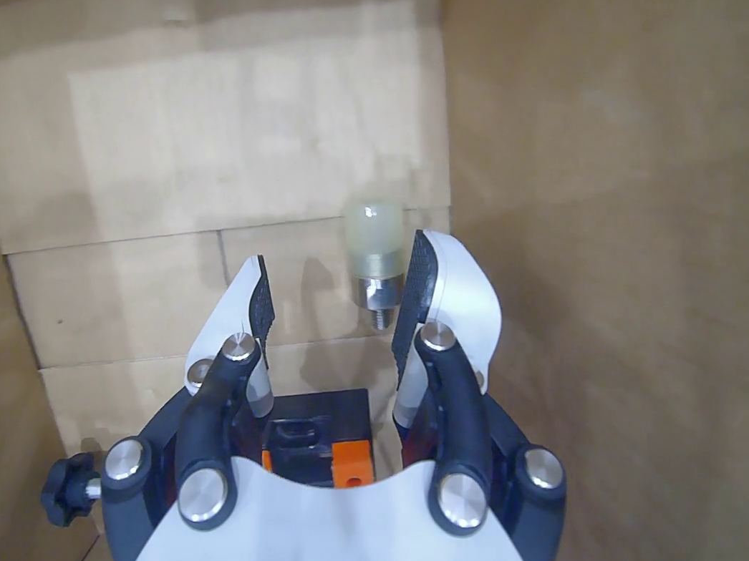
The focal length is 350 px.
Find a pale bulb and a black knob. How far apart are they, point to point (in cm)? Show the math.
Pale bulb: at (374, 251), depth ~ 15.3 cm
Black knob: at (65, 483), depth ~ 16.5 cm
Difference across the image ~ 18.9 cm
Depth difference = 16.5 - 15.3 = 1.2 cm
Distance = sqrt(difference across the image**2 + depth difference**2) = sqrt(18.9**2 + 1.2**2) = 18.9 cm
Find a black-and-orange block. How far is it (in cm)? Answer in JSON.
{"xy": [316, 434], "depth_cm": 16.6}
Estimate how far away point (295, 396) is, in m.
0.181
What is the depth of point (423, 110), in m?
0.162
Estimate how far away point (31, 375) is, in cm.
17.2
